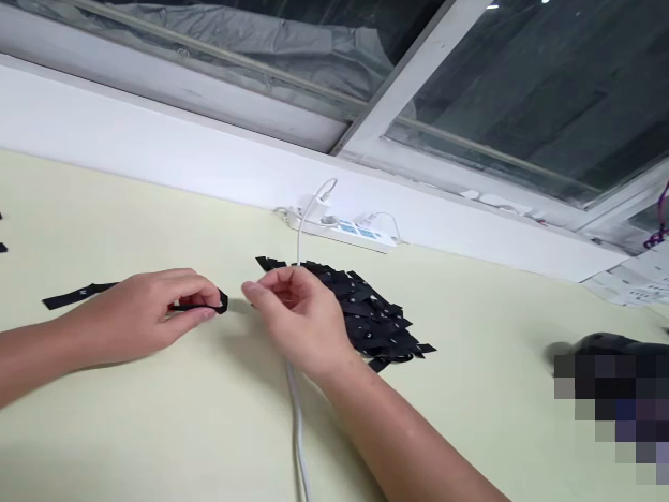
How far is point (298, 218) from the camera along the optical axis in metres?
0.626

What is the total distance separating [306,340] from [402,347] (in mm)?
220

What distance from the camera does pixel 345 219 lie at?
742mm

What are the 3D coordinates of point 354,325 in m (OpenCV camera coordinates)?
(0.020, 0.118, 0.428)

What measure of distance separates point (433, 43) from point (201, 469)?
74.5cm

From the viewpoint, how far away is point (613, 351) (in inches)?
23.25

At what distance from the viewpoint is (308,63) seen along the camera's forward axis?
2.526 ft

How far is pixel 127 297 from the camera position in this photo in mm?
221

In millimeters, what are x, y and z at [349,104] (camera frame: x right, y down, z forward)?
(23, -421, 793)

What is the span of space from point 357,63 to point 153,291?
0.799m

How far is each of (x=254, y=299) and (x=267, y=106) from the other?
1.706ft

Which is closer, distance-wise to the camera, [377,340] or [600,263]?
[377,340]

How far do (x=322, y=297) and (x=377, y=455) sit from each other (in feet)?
0.489

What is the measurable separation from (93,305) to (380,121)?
0.631 metres

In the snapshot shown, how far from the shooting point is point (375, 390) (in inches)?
10.36

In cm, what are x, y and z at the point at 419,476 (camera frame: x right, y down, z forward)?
(5.1, 19.3, 24.1)

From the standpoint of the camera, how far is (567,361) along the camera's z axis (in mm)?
595

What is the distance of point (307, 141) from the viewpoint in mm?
690

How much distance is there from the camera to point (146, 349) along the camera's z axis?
0.227 metres
